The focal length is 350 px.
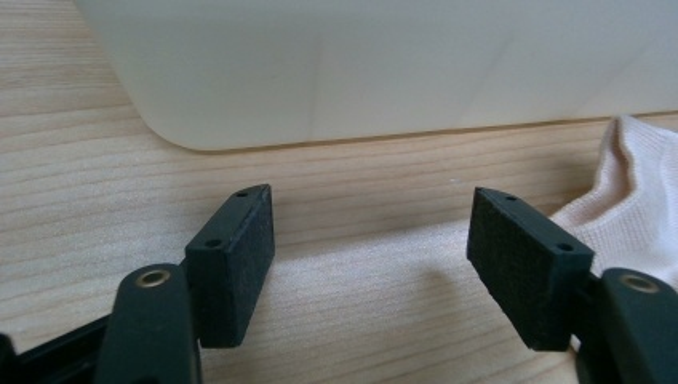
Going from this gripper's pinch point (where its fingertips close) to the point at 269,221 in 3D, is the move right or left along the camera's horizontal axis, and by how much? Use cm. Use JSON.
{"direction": "left", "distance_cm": 2.7}

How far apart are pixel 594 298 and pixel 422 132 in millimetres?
91

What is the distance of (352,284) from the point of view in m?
0.105

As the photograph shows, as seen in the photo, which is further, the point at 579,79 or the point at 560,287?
the point at 579,79

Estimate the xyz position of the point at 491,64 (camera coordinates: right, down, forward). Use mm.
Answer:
(48, -40, 109)

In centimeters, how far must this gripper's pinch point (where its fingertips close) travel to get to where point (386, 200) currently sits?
1.2

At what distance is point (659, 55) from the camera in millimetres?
124

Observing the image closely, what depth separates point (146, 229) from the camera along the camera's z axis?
0.104 metres

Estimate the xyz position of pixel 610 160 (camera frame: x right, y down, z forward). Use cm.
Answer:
(9.0, -1.1, 11.5)

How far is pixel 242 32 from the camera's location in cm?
8.1

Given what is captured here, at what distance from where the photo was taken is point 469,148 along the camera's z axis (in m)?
0.141

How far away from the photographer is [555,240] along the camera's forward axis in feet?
0.227

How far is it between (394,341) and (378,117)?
0.237 ft

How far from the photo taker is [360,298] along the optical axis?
0.103m

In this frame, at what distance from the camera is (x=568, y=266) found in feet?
0.213

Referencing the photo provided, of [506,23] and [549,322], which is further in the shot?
[506,23]

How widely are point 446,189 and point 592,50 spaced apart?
65 millimetres

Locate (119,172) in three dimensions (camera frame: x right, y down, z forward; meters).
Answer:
(-0.072, -0.007, 0.113)

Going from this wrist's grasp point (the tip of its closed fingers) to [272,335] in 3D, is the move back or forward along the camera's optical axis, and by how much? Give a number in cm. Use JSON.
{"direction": "back", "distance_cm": 1.9}

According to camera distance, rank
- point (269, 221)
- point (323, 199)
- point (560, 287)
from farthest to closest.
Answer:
point (323, 199)
point (269, 221)
point (560, 287)

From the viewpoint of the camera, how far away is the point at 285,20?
8.0 centimetres

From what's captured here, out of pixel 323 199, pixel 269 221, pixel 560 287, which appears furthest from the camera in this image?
pixel 323 199

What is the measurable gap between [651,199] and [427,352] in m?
0.083

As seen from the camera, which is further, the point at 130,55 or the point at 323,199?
the point at 323,199

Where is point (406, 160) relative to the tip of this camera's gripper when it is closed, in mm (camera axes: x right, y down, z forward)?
(16, -20, 20)

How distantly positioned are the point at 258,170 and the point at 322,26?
5.5 centimetres

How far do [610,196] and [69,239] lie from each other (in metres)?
0.164
